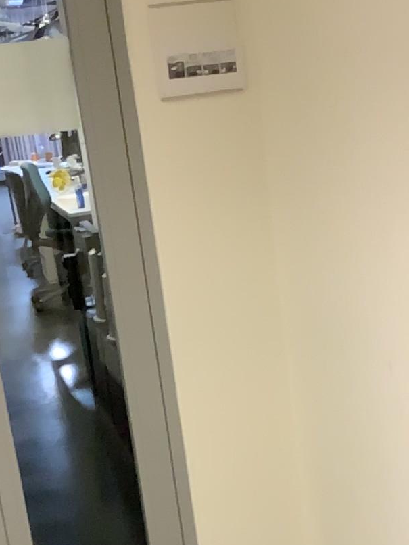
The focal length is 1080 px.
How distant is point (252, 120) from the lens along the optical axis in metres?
2.75

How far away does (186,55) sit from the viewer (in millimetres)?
2693

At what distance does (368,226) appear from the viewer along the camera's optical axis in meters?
2.19

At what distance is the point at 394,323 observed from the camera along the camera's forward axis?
2133 mm

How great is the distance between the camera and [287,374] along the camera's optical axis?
2.88m

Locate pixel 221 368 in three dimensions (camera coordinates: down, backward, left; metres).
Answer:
(0.26, -2.84, -0.05)

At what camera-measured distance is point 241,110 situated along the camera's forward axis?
9.00ft

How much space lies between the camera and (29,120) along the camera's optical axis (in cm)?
269

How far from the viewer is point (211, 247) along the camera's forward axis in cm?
278

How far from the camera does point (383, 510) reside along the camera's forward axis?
7.66 feet
